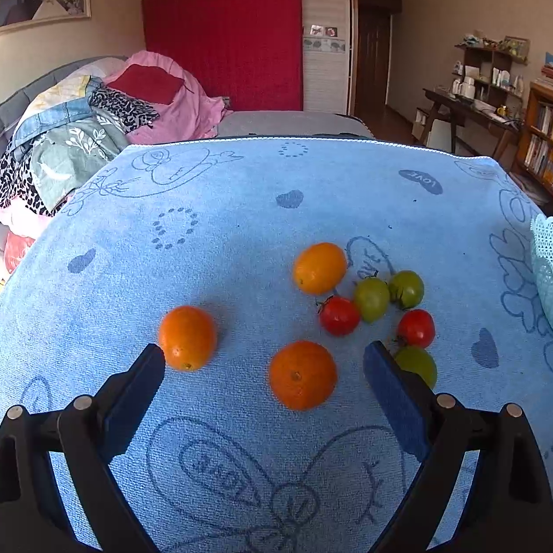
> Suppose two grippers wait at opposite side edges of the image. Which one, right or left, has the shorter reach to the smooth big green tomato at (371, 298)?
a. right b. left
a
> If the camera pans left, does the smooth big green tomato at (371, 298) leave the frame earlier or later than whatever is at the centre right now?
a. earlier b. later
a
